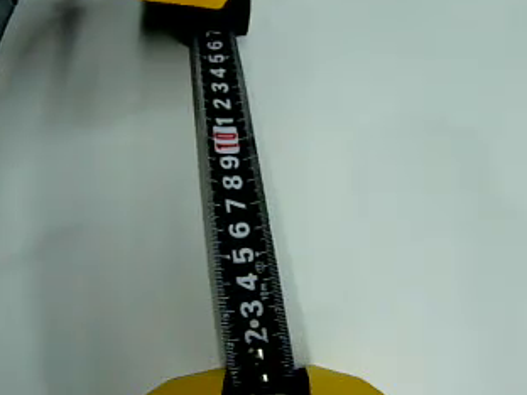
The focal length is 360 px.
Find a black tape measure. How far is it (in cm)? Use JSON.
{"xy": [259, 362], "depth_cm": 10.5}
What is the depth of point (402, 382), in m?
0.120
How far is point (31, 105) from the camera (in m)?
0.184
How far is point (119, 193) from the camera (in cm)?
15.7
